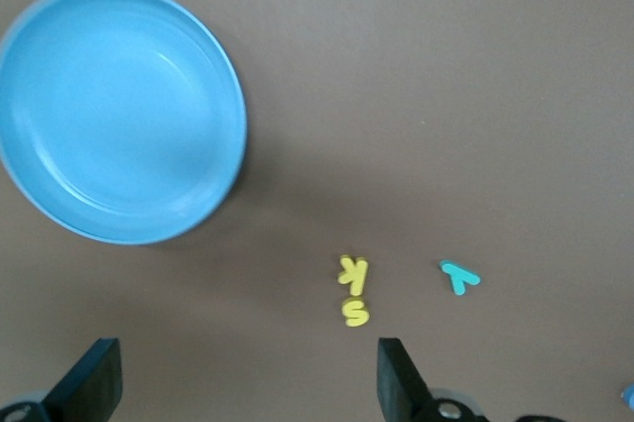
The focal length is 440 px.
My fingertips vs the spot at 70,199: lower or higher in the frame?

The fingertips are lower in the frame.

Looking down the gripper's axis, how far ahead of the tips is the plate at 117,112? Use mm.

Approximately 196 mm.

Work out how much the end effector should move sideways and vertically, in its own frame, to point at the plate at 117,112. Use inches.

Move the gripper 4.7 in left and 4.0 in up.

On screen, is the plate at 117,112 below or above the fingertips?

The plate at 117,112 appears above the fingertips in the 2D image.

